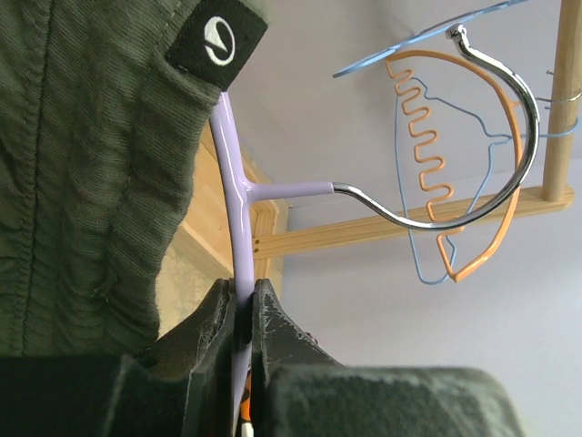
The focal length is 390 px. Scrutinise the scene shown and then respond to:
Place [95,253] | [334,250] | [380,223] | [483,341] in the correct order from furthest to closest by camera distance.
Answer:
[334,250], [483,341], [380,223], [95,253]

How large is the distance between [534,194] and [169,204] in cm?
69.4

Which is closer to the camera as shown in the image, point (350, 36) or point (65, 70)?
point (65, 70)

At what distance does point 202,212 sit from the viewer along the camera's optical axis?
0.706 meters

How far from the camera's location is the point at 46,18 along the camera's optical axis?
99 mm

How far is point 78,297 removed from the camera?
5.08 inches

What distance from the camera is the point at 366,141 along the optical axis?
0.854m

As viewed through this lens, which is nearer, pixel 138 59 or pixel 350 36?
pixel 138 59

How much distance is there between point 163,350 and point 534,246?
0.945m

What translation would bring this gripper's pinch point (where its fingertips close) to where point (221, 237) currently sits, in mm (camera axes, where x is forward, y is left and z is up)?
(607, 120, -10)

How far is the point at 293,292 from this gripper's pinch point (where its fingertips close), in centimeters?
87.9

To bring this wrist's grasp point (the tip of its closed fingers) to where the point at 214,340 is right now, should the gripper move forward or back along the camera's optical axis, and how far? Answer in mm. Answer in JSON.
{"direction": "back", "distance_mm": 62}

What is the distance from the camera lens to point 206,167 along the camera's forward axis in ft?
2.427

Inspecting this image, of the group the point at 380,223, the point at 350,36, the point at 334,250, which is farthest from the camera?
the point at 334,250

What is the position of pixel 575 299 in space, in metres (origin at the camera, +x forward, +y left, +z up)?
(0.781, -0.548, -0.156)

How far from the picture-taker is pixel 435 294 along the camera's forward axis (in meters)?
0.878

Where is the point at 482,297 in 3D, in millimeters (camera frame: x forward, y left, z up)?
(840, -401, -166)

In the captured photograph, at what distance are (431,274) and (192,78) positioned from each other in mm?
882

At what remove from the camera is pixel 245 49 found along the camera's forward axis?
0.349 feet

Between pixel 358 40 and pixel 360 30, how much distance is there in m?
0.018

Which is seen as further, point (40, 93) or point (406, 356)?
point (406, 356)

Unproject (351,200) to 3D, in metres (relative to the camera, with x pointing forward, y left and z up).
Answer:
(1.085, -0.164, 0.048)

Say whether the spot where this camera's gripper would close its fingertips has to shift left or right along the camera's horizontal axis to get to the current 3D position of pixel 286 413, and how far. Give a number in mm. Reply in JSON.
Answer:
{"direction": "right", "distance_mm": 16}

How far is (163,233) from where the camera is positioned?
4.72 inches

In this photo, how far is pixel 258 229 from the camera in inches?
34.30

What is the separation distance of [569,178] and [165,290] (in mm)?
884

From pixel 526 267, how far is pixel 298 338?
899 millimetres
